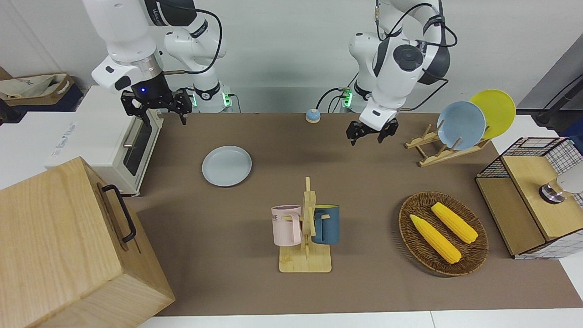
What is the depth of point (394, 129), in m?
0.858
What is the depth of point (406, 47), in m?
0.629
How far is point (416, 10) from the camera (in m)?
0.764
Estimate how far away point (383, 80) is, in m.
0.667
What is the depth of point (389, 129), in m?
0.885
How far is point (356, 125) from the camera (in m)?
0.824
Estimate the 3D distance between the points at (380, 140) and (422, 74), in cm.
25.4
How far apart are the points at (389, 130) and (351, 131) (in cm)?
13.7
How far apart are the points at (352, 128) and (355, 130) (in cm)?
1.0
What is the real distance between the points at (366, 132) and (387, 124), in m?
0.070
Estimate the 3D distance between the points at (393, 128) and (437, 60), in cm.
22.7
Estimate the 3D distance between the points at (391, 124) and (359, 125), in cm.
10.2
